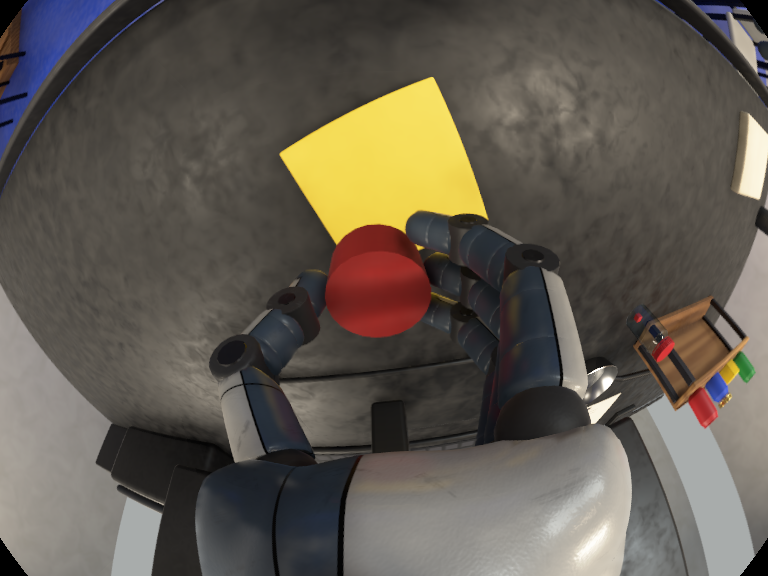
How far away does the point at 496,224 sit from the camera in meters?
0.338

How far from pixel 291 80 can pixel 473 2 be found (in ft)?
0.727

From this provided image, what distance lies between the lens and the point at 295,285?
0.121 metres

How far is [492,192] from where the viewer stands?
1.023 ft

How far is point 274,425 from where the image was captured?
64 mm

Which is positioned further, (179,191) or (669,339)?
(669,339)

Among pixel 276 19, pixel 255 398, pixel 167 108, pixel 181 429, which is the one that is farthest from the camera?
pixel 181 429

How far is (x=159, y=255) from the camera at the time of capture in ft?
1.095

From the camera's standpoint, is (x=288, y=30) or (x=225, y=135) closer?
(x=288, y=30)

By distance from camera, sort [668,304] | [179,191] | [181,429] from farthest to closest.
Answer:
[181,429] → [668,304] → [179,191]

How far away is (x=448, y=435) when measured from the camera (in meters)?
0.699

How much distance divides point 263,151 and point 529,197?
335 millimetres

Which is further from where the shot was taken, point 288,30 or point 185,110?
point 185,110

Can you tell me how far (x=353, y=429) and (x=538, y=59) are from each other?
787 millimetres

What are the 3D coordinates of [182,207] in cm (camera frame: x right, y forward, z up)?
(-27.5, 29.6, 11.0)

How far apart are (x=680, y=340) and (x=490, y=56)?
36.98 inches

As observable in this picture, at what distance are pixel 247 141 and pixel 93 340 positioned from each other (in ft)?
2.458

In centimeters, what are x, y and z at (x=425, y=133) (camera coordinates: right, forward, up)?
(4.3, 25.1, 15.9)

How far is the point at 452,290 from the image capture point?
0.396ft

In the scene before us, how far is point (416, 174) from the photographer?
27.7 cm

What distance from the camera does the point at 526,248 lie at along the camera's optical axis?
7.8cm

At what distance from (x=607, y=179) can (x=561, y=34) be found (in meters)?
0.217

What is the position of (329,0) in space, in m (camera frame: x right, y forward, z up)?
(-0.057, 0.171, 0.300)
